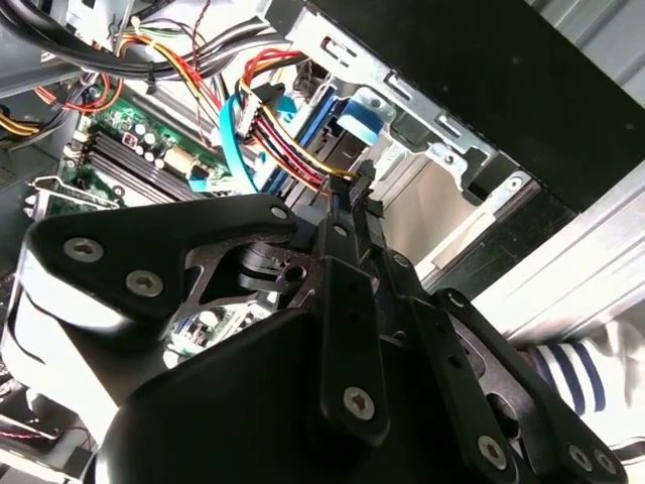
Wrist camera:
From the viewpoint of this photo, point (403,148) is 160 millimetres away.
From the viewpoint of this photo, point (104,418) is 65 millimetres away.
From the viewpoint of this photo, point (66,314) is 67 millimetres away.
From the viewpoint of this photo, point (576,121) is 129 millimetres away.
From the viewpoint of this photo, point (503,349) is 107 millimetres away.
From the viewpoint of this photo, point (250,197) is 111 millimetres away.
